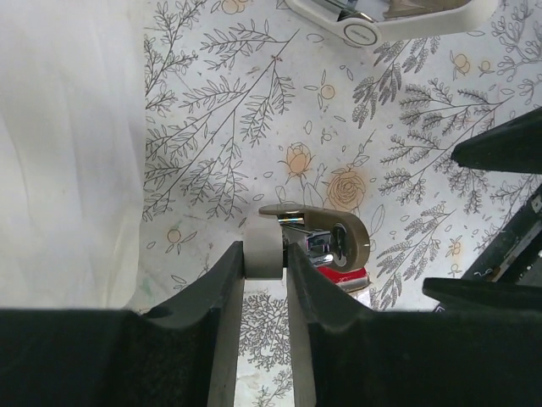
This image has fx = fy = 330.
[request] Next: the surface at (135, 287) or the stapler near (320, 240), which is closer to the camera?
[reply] The stapler near (320, 240)
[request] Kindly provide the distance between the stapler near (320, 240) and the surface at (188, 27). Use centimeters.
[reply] 14.4 cm
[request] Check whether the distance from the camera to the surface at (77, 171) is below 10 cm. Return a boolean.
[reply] False
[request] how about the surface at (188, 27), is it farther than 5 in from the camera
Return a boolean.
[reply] True
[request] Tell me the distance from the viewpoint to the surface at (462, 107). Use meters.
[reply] 0.228 m
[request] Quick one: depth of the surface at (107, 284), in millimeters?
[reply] 162 mm
